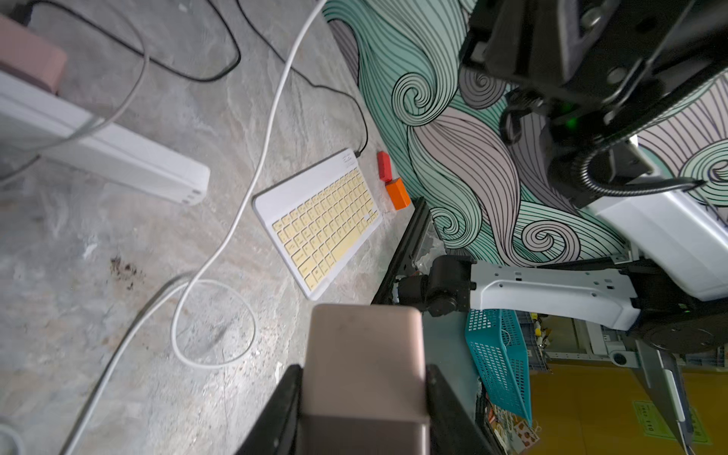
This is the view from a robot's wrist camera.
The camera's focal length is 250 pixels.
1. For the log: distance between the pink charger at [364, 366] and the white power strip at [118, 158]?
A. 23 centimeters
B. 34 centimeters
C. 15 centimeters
A. 23 centimeters
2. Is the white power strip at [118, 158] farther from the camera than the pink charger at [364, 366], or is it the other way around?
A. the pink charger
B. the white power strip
B. the white power strip
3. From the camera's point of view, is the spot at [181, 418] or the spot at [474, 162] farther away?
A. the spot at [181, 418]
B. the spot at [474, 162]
B. the spot at [474, 162]
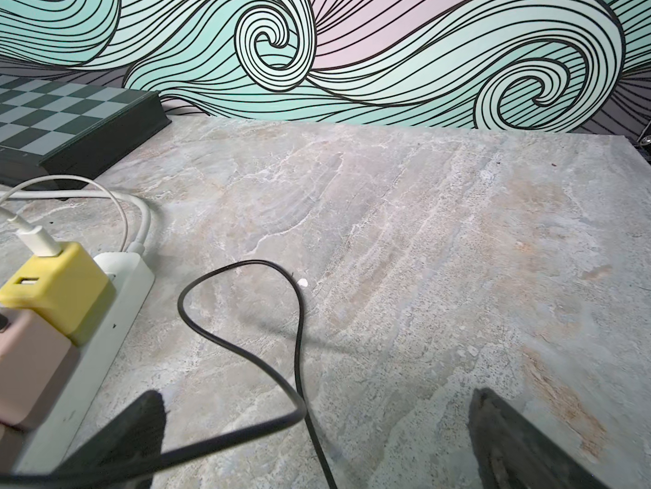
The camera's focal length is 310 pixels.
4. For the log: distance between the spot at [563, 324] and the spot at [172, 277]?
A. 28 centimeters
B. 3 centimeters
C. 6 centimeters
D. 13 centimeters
A. 28 centimeters
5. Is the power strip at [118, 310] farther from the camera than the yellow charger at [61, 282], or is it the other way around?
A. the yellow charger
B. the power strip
B. the power strip
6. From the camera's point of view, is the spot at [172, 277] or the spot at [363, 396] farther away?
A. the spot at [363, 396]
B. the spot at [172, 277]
B. the spot at [172, 277]
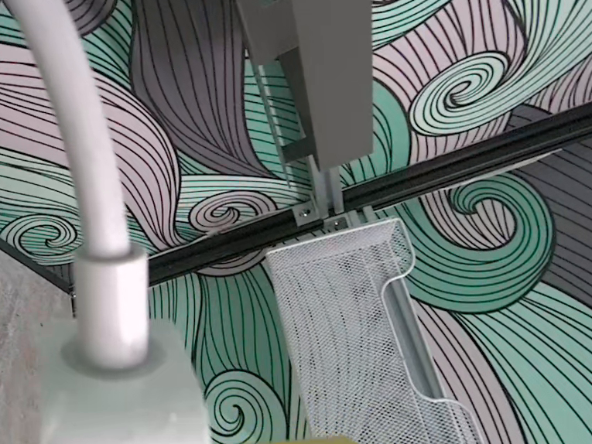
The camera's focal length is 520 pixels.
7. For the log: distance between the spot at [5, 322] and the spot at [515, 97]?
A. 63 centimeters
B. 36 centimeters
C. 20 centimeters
A. 63 centimeters
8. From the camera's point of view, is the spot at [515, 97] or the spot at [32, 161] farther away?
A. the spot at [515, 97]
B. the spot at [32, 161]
A. the spot at [515, 97]
